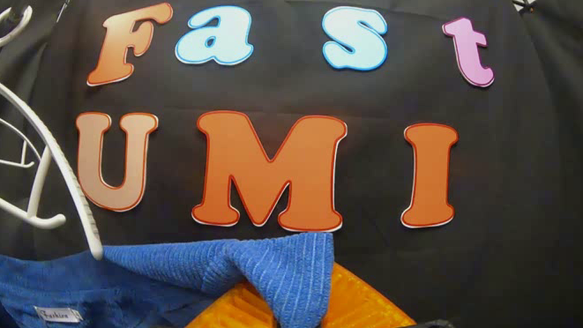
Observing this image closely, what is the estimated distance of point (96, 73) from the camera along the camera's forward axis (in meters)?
0.751

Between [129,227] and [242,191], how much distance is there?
0.354 meters

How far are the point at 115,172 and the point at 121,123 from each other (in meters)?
0.163

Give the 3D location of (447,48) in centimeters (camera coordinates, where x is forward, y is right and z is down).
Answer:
(76.8, 52.6, -42.4)

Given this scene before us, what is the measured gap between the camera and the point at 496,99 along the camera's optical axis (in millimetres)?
744

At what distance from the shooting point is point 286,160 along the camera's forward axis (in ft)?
2.351

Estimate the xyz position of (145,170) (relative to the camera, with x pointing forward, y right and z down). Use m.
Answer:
(0.705, -0.397, 0.030)

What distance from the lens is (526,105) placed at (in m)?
0.742

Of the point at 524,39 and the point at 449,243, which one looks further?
the point at 524,39

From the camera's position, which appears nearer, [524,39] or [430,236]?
[430,236]

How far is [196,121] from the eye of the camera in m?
0.726

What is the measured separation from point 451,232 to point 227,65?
838mm

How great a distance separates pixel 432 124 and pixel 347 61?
0.321 metres

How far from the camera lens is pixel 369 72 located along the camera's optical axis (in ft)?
2.455

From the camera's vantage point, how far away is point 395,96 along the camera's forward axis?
29.12 inches

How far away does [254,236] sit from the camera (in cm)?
69.4

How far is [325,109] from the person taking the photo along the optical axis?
73.3 centimetres

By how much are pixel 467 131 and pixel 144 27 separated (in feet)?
3.691

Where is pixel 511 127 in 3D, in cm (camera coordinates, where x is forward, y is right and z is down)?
(73.0, 73.5, -11.3)

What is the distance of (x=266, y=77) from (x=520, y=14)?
1.278m
